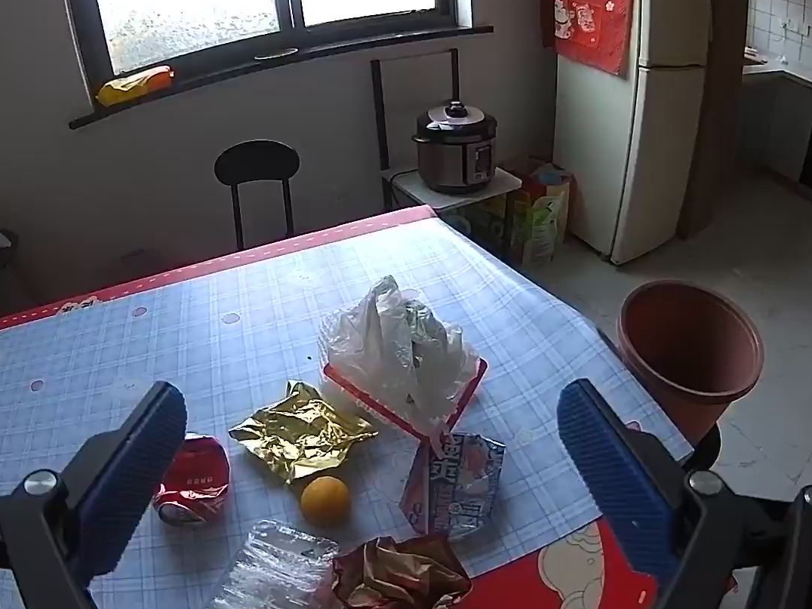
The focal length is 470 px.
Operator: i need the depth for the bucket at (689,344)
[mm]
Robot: 681 millimeters.
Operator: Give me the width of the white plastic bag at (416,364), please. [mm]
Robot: 98 millimeters.
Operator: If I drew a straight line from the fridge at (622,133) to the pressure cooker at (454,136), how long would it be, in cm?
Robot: 69.4 centimeters.
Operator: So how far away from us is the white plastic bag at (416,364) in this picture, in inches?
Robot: 16.6 inches.
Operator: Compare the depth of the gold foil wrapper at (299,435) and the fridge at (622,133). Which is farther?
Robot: The fridge.
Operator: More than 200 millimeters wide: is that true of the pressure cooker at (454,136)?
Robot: Yes.
